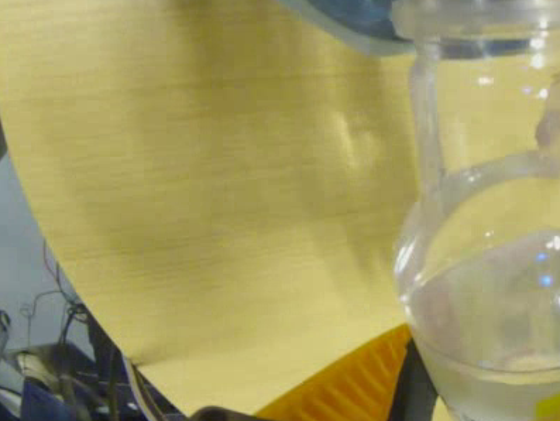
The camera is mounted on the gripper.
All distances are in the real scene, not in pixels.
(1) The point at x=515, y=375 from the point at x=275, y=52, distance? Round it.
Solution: ~0.18 m
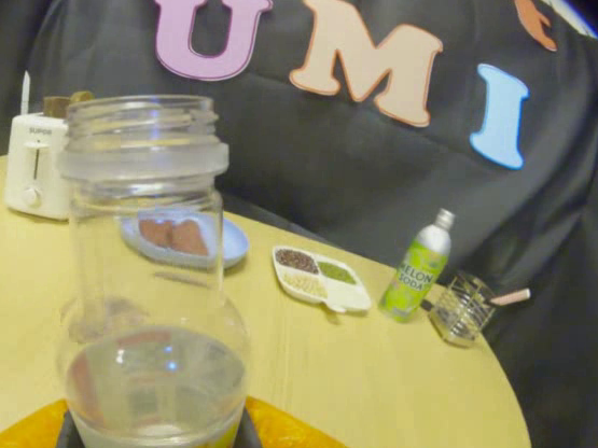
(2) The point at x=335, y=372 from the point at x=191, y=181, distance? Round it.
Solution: ~0.32 m
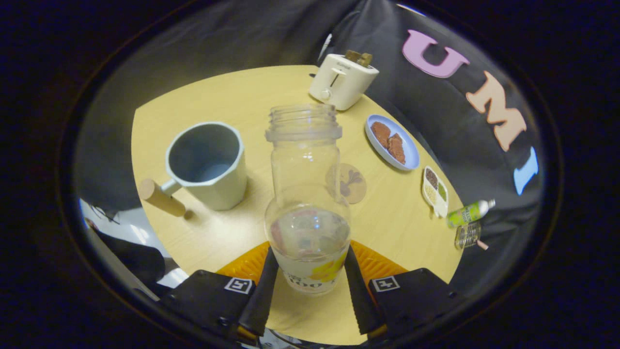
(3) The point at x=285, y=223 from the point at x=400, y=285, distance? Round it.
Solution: ~0.08 m
